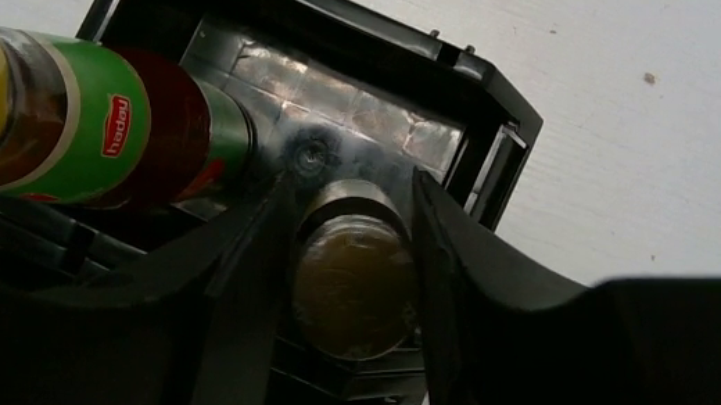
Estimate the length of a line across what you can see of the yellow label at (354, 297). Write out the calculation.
True size ≈ 3.0 cm
Opposite edges: (354, 215), (354, 361)
Size in the image = 361 − 215 = 146 px
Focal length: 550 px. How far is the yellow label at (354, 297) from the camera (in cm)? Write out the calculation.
Depth = focal length × true size ÷ size in the image = 550 × 3.0 ÷ 146 = 11.3 cm
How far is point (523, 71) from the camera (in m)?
0.275
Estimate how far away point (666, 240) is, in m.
0.272
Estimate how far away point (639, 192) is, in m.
0.274
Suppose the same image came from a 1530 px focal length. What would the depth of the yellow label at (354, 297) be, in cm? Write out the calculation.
Depth = focal length × true size ÷ size in the image = 1530 × 3.0 ÷ 146 = 31.4 cm
